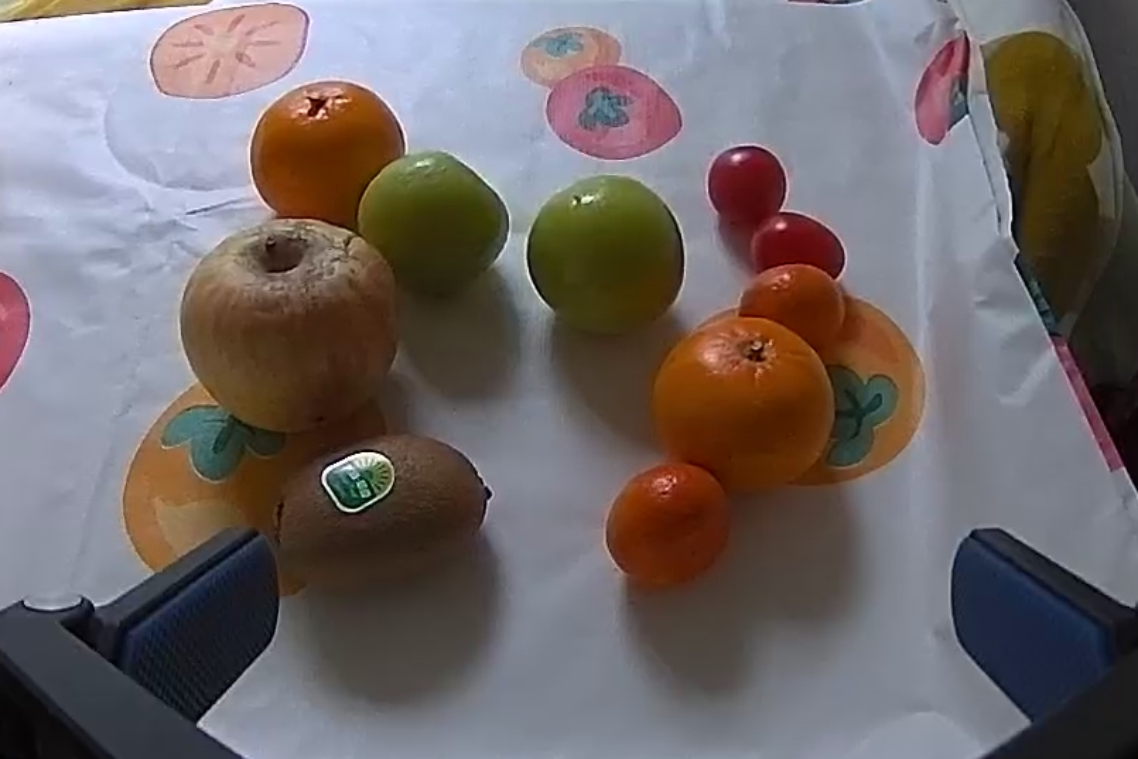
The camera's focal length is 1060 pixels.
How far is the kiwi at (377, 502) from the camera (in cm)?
30.5
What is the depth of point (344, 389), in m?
0.319
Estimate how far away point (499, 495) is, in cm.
33.4
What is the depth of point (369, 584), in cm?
31.1
